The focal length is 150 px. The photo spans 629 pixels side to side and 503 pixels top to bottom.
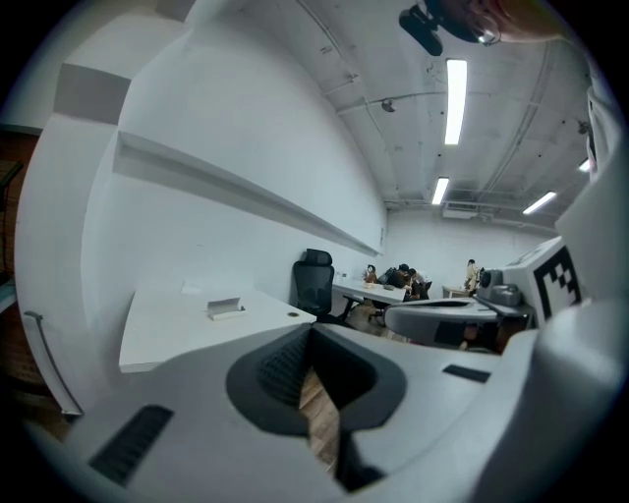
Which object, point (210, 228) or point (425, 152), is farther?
point (425, 152)

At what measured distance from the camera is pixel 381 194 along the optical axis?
375.2 centimetres

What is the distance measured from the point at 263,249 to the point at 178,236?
2.012 feet

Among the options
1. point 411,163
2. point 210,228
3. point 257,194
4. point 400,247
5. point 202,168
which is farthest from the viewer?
point 400,247

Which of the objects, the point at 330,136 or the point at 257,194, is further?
the point at 330,136

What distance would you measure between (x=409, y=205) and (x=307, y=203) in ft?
13.758

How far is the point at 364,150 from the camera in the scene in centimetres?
235.8

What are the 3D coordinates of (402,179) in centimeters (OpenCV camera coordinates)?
(211.9, -174.5, 308.3)

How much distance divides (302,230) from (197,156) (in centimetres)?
108.9

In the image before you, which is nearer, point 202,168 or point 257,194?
point 202,168

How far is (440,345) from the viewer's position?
0.274ft

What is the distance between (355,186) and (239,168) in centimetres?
187.0

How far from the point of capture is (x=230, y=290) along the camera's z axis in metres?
0.913

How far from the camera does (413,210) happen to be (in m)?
4.223

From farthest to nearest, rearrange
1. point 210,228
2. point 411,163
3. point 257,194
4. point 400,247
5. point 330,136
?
1. point 400,247
2. point 411,163
3. point 330,136
4. point 257,194
5. point 210,228

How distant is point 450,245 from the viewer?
11.482ft

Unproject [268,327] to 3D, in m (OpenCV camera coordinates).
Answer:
(-0.196, 0.325, 0.571)

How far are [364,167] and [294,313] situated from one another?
2807 mm

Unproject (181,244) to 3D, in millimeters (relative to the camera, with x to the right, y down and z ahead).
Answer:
(-758, -39, 672)

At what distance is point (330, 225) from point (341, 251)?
0.653m

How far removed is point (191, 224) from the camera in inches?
27.85

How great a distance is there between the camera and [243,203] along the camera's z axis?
3.173 ft

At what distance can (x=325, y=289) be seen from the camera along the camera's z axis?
5.145ft
